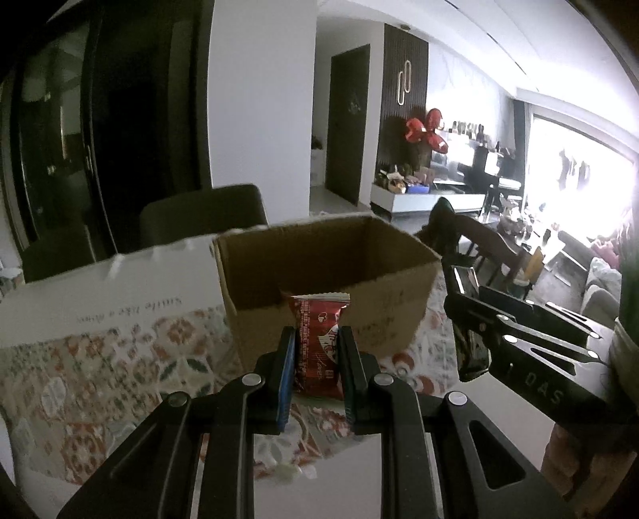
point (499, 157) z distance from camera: 283 cm
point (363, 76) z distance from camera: 215 cm
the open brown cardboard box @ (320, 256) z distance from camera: 36 cm
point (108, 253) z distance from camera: 119 cm
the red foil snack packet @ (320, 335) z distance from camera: 11 cm
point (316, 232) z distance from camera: 33 cm
